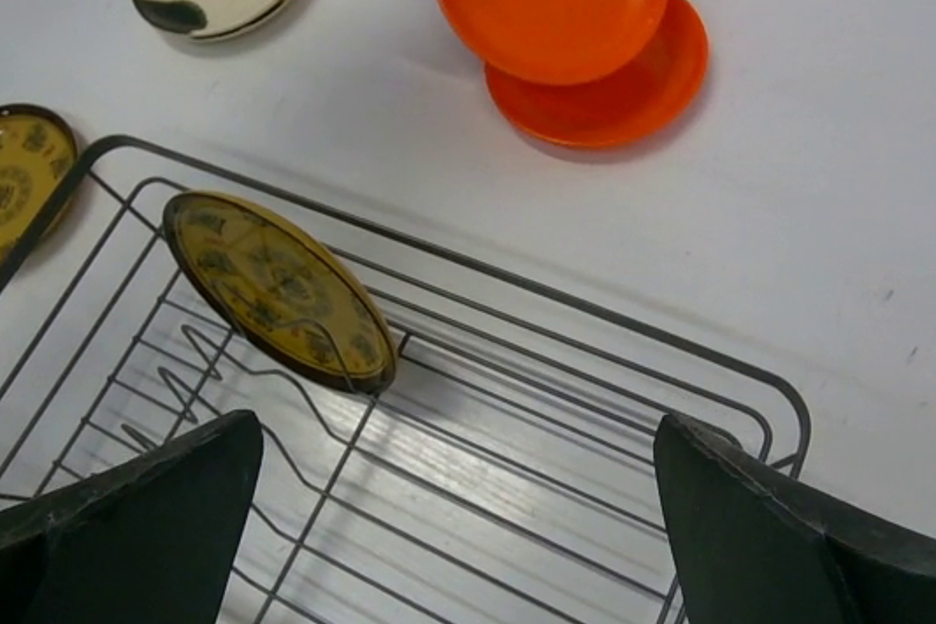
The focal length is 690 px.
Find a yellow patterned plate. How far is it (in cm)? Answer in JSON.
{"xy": [276, 292], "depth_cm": 37.9}
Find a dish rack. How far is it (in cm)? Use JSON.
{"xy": [747, 389], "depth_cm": 39.0}
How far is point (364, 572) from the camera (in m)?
0.390
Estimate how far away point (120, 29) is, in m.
0.579
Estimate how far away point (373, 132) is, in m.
0.496
